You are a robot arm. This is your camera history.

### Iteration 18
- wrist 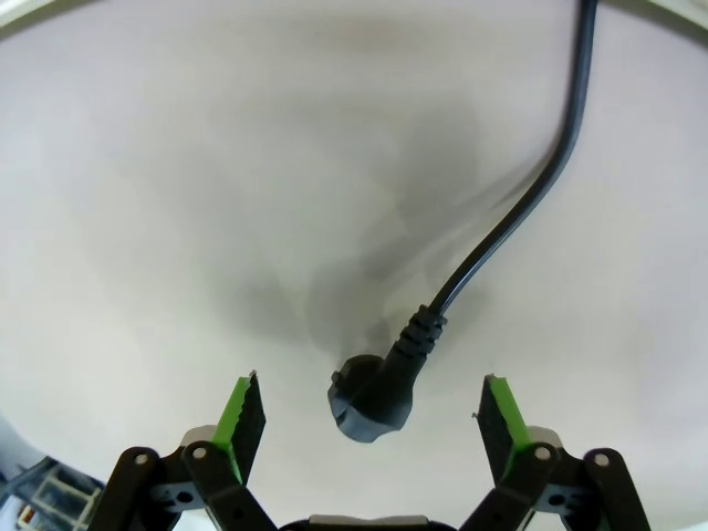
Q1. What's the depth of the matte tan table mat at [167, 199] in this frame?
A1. 17.0 cm

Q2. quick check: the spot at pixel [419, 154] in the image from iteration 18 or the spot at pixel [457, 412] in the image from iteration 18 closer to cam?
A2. the spot at pixel [419, 154] in the image from iteration 18


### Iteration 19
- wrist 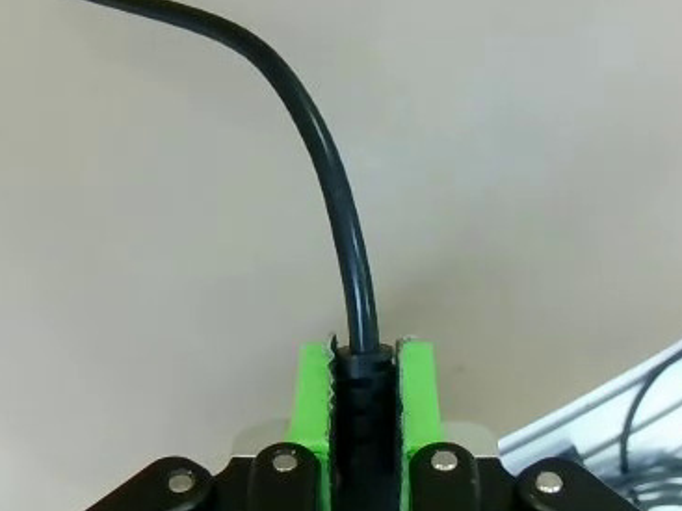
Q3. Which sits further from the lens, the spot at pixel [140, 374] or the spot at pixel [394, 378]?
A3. the spot at pixel [140, 374]

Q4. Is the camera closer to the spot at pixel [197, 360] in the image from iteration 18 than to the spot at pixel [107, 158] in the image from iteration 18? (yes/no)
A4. no

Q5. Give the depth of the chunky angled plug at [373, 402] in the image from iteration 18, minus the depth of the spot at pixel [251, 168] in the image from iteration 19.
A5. -11.6 cm

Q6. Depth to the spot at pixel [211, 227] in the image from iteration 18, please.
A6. 17.3 cm

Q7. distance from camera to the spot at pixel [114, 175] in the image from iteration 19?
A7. 27.8 cm

